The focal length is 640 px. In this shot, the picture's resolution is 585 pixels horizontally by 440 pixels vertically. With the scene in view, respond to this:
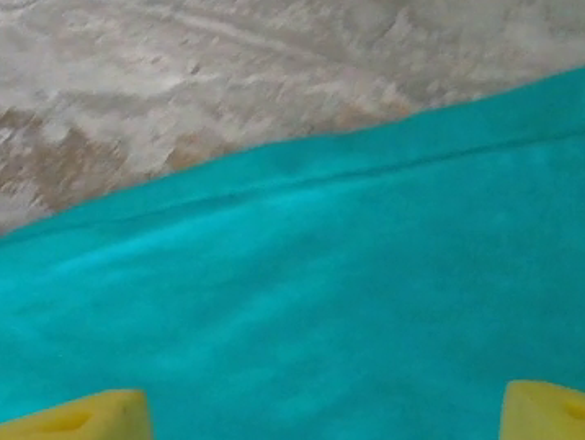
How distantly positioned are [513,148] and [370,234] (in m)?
0.040

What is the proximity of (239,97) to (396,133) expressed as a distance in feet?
0.147

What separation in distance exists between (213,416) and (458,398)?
0.068 metres

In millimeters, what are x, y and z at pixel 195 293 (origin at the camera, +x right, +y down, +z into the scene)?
(-27, 20, 180)

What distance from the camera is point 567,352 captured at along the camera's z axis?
0.144 meters

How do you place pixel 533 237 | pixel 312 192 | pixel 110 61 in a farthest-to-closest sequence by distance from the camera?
1. pixel 110 61
2. pixel 312 192
3. pixel 533 237

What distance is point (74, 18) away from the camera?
0.190 metres

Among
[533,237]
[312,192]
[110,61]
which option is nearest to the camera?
[533,237]

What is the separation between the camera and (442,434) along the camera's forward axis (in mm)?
157

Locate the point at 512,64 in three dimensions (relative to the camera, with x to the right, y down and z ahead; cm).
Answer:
(5.1, -3.6, 14.5)

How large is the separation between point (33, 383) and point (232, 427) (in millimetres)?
68

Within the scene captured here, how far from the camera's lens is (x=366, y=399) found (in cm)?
16.4

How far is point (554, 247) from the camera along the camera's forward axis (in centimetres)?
14.3

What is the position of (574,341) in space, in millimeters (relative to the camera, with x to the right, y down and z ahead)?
(64, 27, 144)

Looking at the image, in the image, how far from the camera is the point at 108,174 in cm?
19.0

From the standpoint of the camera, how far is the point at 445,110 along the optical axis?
0.495ft

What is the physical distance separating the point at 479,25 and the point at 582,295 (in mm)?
67

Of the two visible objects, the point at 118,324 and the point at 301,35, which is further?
the point at 118,324

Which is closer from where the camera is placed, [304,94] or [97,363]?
[304,94]

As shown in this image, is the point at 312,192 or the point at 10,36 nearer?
the point at 312,192

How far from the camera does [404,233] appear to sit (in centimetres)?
15.6

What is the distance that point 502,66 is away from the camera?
146mm
